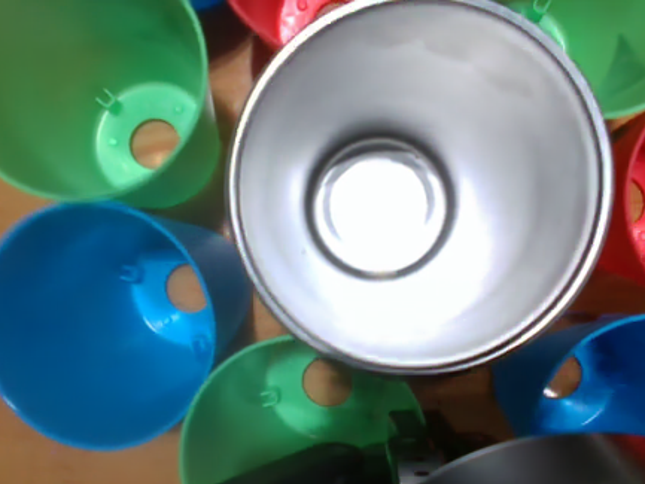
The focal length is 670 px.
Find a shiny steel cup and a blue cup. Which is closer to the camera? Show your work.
Shiny steel cup: pixel (422, 169), depth: about 28.8 cm
Blue cup: pixel (97, 355), depth: about 25.0 cm
Depths: 25.0 < 28.8
Answer: blue cup
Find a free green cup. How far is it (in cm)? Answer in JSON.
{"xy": [638, 43], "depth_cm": 23.7}
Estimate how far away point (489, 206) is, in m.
0.226
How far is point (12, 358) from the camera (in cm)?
20.5
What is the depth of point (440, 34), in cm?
17.4
